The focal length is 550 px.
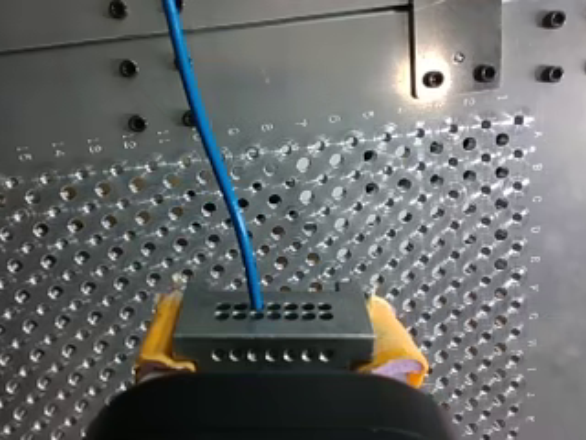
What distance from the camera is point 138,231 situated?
330 millimetres

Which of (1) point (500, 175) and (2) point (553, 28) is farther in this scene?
(1) point (500, 175)

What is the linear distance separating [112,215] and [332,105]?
0.478 ft

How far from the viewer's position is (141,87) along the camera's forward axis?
1.017 feet

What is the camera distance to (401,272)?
0.357 m

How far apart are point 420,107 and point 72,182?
0.209 meters

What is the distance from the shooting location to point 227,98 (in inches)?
12.49

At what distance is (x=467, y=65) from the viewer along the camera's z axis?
1.063ft

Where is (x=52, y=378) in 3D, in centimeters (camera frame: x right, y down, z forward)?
(-15.5, 10.2, 34.7)

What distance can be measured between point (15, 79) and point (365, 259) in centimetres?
23.0

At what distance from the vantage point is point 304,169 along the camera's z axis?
1.097ft

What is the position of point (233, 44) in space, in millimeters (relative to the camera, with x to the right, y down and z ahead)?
(-33, -98, 311)

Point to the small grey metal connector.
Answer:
(273, 329)

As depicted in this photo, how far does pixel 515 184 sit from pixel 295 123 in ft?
0.467

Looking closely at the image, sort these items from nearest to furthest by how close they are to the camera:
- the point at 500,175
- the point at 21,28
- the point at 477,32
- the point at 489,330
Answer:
the point at 21,28 < the point at 477,32 < the point at 500,175 < the point at 489,330

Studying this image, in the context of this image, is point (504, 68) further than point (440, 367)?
No

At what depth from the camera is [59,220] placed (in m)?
0.323

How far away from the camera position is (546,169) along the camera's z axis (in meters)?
0.350
